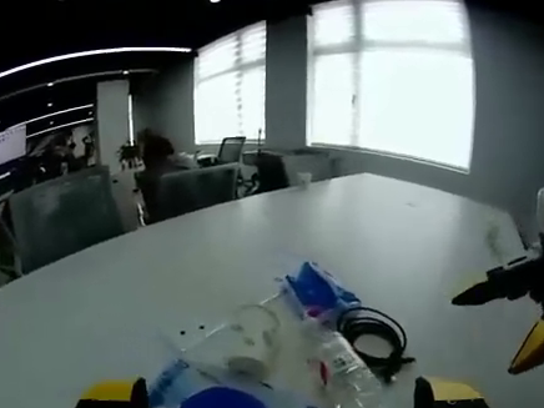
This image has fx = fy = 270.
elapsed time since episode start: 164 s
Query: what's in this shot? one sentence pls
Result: A wrist or gripper camera view of a white table with a clutter of plastic packaging, a coiled black cable and some blue items, in a dim office with chairs and bright windows behind.
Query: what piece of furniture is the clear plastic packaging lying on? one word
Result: Table
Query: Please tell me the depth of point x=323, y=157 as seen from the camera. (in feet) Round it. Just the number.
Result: 6
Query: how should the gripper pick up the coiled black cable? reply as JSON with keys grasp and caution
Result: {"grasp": "pinch several loops of the coil together and lift slowly", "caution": "avoid snagging the plastic packaging next to it"}
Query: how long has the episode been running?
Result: It has been running for 164 s.
